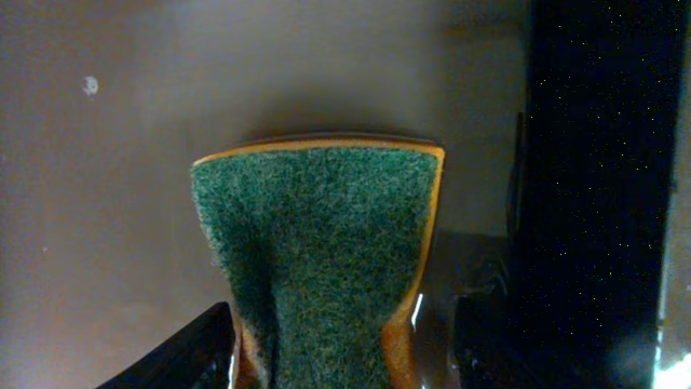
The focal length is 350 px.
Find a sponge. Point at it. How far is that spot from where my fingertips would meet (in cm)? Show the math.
Where the fingertips would meet: pixel (343, 319), depth ≈ 9.5 cm
Sponge: pixel (317, 205), depth ≈ 8.6 cm
Ahead = object depth - fingertip depth = 8.6 - 9.5 = -0.9 cm
Right of the fingertips ≈ -0.6 cm
Down from the fingertips ≈ -3.1 cm
Distance = √(ahead² + right² + down²) = √((-0.9)² + (-0.6)² + (-3.1)²) = 3.3 cm
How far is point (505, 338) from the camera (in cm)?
7.0
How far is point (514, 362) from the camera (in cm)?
6.3
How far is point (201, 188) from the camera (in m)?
0.089
